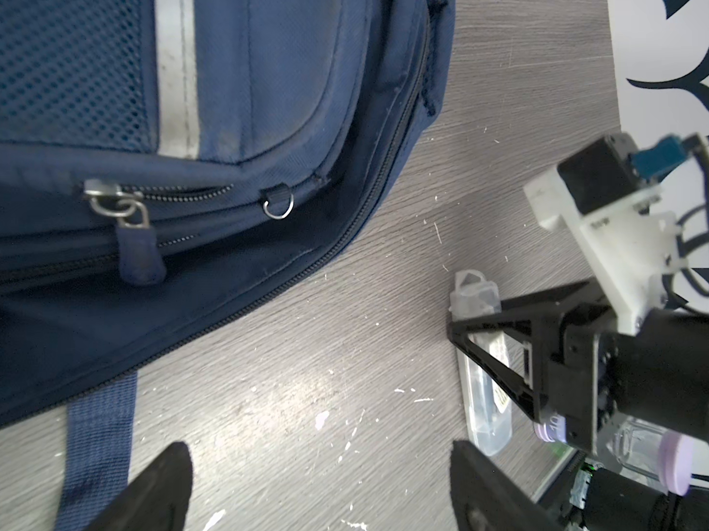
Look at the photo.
Prompt: In a 1x2 grid whose cells are indexed by increasing x, which cell contains the pale reflective strip, column 1 or column 0?
(a) column 0
(b) column 1
Response: (a)

Prompt: Suppose a robot must pull the navy fabric at <100, 414>, not push it, so it lines up with the image centre. Which side of the navy fabric at <100, 414> should the gripper hold, left or right?
(a) left
(b) right
Response: (b)

Prompt: If the bag at <110, 166> were slid straight up to the top edge of the photo, would it still be in the left half?
(a) yes
(b) no
Response: (a)

